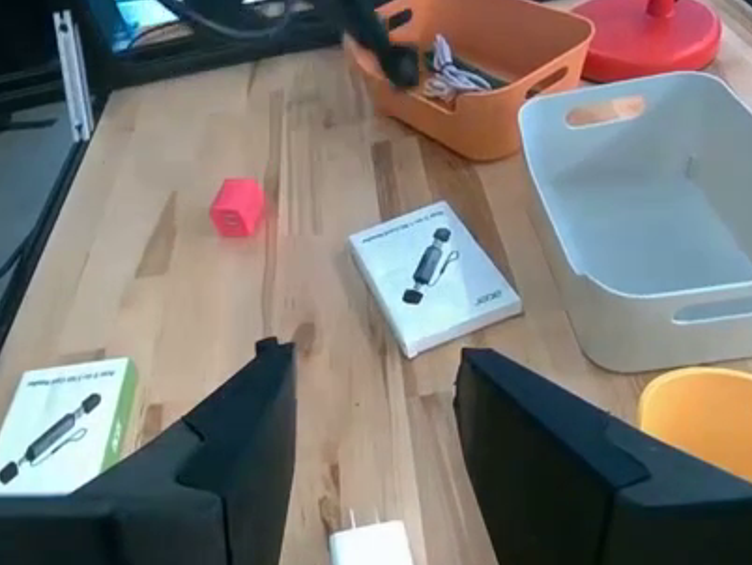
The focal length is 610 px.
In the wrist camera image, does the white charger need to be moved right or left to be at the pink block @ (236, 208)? left
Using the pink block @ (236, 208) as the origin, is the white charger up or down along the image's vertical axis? down
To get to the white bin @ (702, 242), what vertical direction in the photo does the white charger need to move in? up
